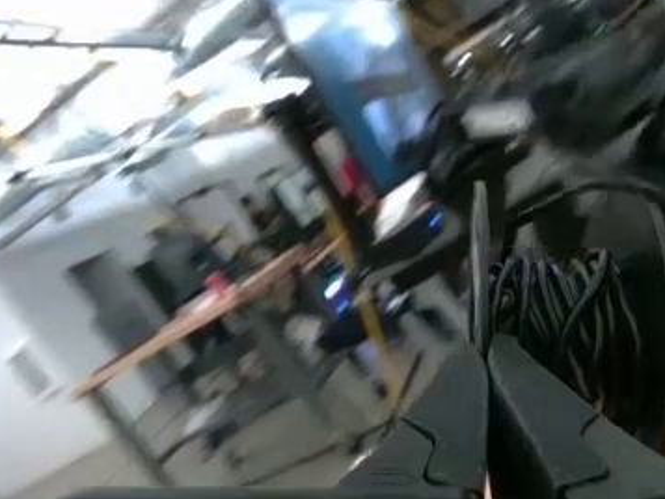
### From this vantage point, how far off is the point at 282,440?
12.1 feet

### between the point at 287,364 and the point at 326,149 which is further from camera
the point at 287,364

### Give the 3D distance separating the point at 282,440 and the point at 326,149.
9.2 feet

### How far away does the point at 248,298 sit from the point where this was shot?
10.0 feet

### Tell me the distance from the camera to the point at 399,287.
4.0 feet

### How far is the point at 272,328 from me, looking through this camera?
10.2 feet

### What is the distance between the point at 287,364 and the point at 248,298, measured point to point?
1.3 feet

